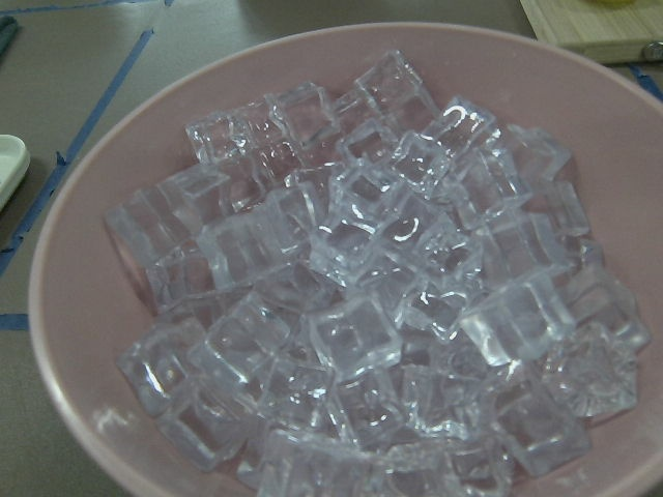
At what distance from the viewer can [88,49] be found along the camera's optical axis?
44.9cm

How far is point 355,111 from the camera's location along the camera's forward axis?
0.774 feet

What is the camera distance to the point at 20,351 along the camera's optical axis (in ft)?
0.79

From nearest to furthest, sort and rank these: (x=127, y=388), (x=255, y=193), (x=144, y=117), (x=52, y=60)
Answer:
(x=127, y=388), (x=144, y=117), (x=255, y=193), (x=52, y=60)

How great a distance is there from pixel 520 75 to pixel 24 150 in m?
0.32

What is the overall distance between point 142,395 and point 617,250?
0.593 ft

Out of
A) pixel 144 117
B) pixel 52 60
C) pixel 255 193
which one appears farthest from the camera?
pixel 52 60

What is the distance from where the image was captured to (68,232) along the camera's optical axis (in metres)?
0.16

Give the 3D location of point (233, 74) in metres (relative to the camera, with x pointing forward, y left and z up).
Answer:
(0.215, 0.044, 0.079)

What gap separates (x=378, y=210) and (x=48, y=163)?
10.29 inches

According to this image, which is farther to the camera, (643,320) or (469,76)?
(469,76)

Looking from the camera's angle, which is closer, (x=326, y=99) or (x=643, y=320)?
(x=643, y=320)

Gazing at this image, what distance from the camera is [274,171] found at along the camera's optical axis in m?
0.23

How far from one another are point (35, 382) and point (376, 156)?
0.20 meters

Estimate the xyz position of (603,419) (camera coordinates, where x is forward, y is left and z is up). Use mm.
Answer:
(145, -82, -51)

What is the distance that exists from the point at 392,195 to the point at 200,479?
0.13m

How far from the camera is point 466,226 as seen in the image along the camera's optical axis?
0.672 feet

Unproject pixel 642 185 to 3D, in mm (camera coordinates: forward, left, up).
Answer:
(183, -118, 25)

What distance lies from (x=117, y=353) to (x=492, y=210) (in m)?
0.15

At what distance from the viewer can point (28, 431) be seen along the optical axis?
213 millimetres

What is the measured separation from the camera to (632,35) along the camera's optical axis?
335 millimetres

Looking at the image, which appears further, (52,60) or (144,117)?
(52,60)

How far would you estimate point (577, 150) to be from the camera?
0.21 meters
